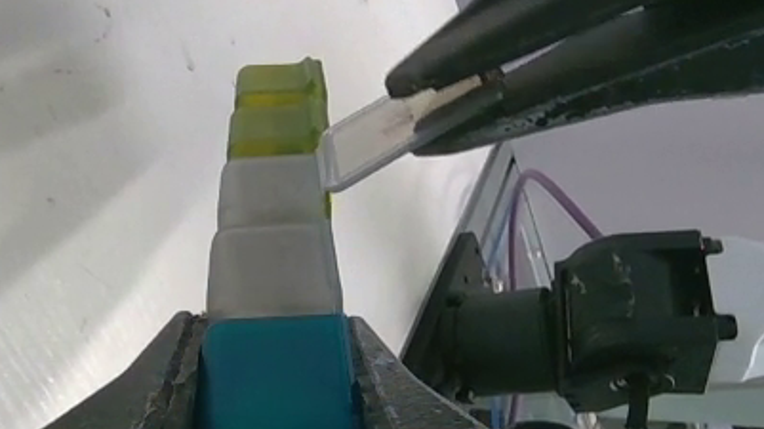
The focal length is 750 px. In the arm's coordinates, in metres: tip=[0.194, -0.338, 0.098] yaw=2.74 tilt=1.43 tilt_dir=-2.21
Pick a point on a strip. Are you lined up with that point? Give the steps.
Strip: pixel (275, 225)
Going straight down, the gripper lands at: (9, 378)
Offset right in the image ≈ -0.013 m (as if seen from straight overhead; perspective puts the point's pixel right of the landing spot)
Offset up in the image ≈ 0.016 m
Image right, in the arm's axes = (cos(yaw), sin(yaw)) = (cos(2.74), sin(2.74)) = (-0.920, 0.391)
Image up, in the arm's axes = (-sin(yaw), cos(yaw)) = (-0.391, -0.920)
Move = offset right × image right + offset up × image up = -0.013 × (-0.920, 0.391) + 0.016 × (-0.391, -0.920) = (0.006, -0.020) m
Target = tip + move = (0.194, -0.338) + (0.006, -0.020) = (0.200, -0.358) m
Length of the move = √(0.006² + (-0.020)²) = 0.021 m
Lined up (within 0.02 m)? 0.021 ≥ 0.02, so no
